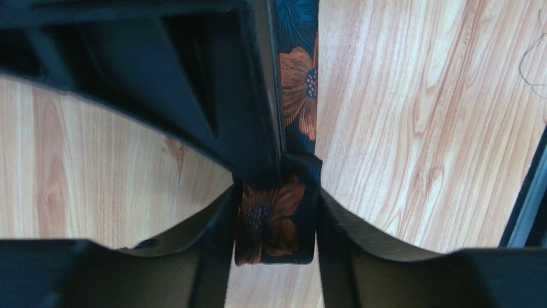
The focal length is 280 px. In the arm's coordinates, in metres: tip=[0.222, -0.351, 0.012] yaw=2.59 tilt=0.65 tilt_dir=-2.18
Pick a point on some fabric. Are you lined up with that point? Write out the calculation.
Fabric: pixel (278, 210)
Spot straight below the gripper: (276, 192)
Offset right in the picture ≈ -0.001 m
Offset up in the picture ≈ 0.003 m
Picture right, in the arm's axes = (cos(yaw), sin(yaw)) = (cos(2.59), sin(2.59)) = (-0.852, 0.524)
Picture up, in the arm's axes = (-sin(yaw), cos(yaw)) = (-0.524, -0.852)
Move = offset right × picture right + offset up × picture up = -0.001 × (-0.852, 0.524) + 0.003 × (-0.524, -0.852) = (-0.001, -0.003) m
Goal = tip + move = (0.222, -0.351) + (-0.001, -0.003) = (0.221, -0.354) m
Length of the move = √((-0.001)² + (-0.003)²) = 0.003 m
Lined up (within 0.02 m)? 0.003 < 0.02, so yes
